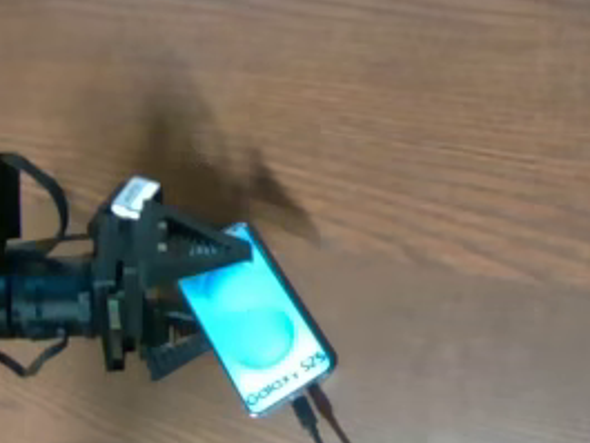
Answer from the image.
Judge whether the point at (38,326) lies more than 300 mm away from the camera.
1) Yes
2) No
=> 1)
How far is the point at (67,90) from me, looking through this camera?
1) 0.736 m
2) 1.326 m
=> 1)
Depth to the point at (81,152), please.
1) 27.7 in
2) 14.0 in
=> 1)
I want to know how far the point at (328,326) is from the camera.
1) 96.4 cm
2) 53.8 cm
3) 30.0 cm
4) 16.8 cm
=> 2)
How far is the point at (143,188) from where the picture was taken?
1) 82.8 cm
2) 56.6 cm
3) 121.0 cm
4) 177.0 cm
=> 2)
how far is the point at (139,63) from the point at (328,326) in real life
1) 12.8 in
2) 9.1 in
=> 1)
